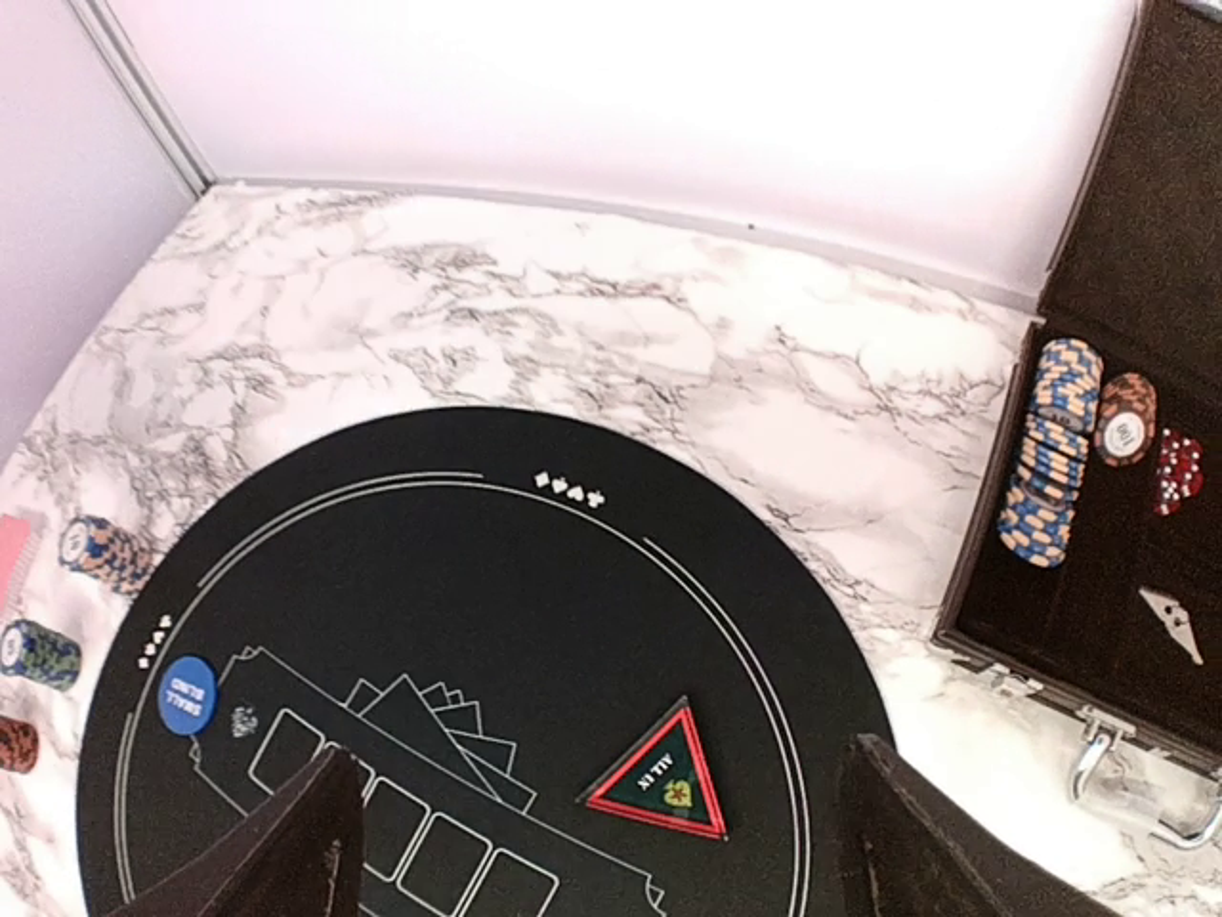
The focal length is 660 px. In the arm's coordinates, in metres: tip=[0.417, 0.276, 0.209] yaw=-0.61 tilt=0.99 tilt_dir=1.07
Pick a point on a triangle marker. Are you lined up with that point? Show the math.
Triangle marker: at (659, 784)
Going straight down, the gripper lands at: (669, 794)
Error right in the image ≈ -0.003 m
Error up in the image ≈ 0.005 m
Image right, in the arm's axes = (cos(yaw), sin(yaw)) = (cos(-0.61), sin(-0.61)) = (0.820, -0.573)
Image up, in the arm's axes = (-sin(yaw), cos(yaw)) = (0.573, 0.820)
Move = error right · image right + error up · image up = -0.003 · (0.820, -0.573) + 0.005 · (0.573, 0.820) = (0.000, 0.006) m
New position = tip + move = (0.417, 0.276) + (0.000, 0.006) = (0.417, 0.282) m
Length of the move = √(0.000² + 0.006²) = 0.006 m
Lined up (within 0.02 m)? 0.006 < 0.02, so yes
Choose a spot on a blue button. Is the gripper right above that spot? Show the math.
Blue button: at (188, 692)
Going straight down, the gripper lands at: (669, 794)
Error right in the image ≈ -0.275 m
Error up in the image ≈ 0.038 m
Image right, in the arm's axes = (cos(yaw), sin(yaw)) = (cos(-0.61), sin(-0.61)) = (0.820, -0.573)
Image up, in the arm's axes = (-sin(yaw), cos(yaw)) = (0.573, 0.820)
Move = error right · image right + error up · image up = -0.275 · (0.820, -0.573) + 0.038 · (0.573, 0.820) = (-0.204, 0.189) m
New position = tip + move = (0.417, 0.276) + (-0.204, 0.189) = (0.213, 0.465) m
Length of the move = √((-0.204)² + 0.189²) = 0.278 m
Lined up (within 0.02 m)? 0.278 ≥ 0.02, so no
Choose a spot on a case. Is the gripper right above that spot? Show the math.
Case: at (1072, 631)
Going straight down, the gripper lands at: (669, 794)
Error right in the image ≈ 0.196 m
Error up in the image ≈ 0.047 m
Image right, in the arm's axes = (cos(yaw), sin(yaw)) = (cos(-0.61), sin(-0.61)) = (0.820, -0.573)
Image up, in the arm's axes = (-sin(yaw), cos(yaw)) = (0.573, 0.820)
Move = error right · image right + error up · image up = 0.196 · (0.820, -0.573) + 0.047 · (0.573, 0.820) = (0.188, -0.074) m
New position = tip + move = (0.417, 0.276) + (0.188, -0.074) = (0.605, 0.202) m
Length of the move = √(0.188² + (-0.074)²) = 0.202 m
Lined up (within 0.02 m)? 0.202 ≥ 0.02, so no
